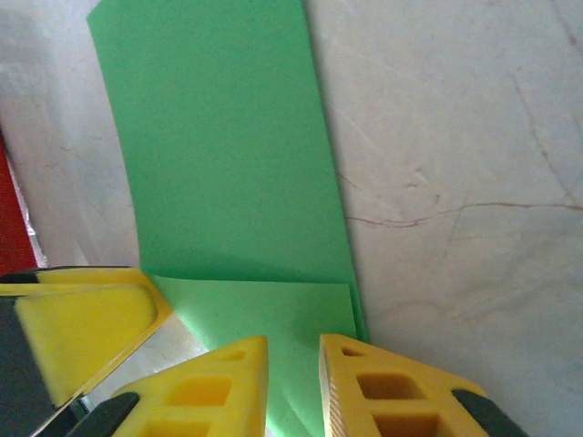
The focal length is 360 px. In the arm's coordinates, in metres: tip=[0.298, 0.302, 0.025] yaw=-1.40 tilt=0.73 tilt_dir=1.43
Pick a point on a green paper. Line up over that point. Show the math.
Green paper: at (221, 313)
Going straight down, the gripper lands at: (316, 337)
Error right in the picture ~ -0.039 m
Error up in the picture ~ -0.004 m
Picture right, in the arm's axes = (cos(yaw), sin(yaw)) = (cos(-1.40), sin(-1.40)) = (0.170, -0.985)
Picture up, in the arm's axes = (-sin(yaw), cos(yaw)) = (0.985, 0.170)
Move = error right * picture right + error up * picture up = -0.039 * (0.170, -0.985) + (-0.004) * (0.985, 0.170) = (-0.011, 0.038) m
Target = tip + move = (0.298, 0.302) + (-0.011, 0.038) = (0.287, 0.340) m
Length of the move = sqrt((-0.011)**2 + 0.038**2) = 0.040 m
Lined up before the move (within 0.02 m)? 0.040 >= 0.02, so no
